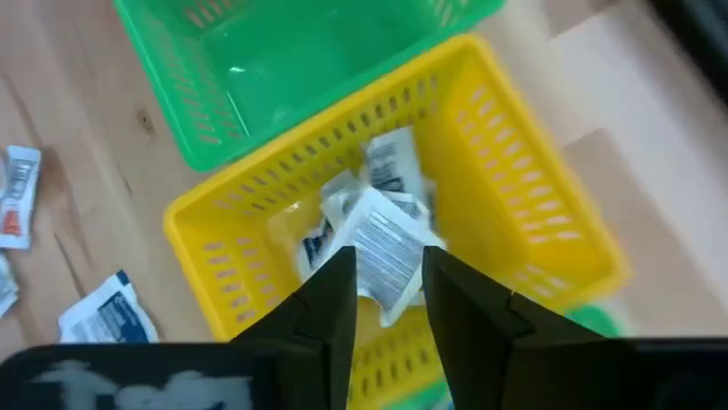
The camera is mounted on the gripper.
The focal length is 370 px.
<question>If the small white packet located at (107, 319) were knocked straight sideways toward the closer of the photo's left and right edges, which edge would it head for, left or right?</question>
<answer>left</answer>
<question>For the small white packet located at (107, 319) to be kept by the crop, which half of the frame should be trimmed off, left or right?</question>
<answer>right</answer>
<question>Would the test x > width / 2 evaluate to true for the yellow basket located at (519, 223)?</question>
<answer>yes</answer>
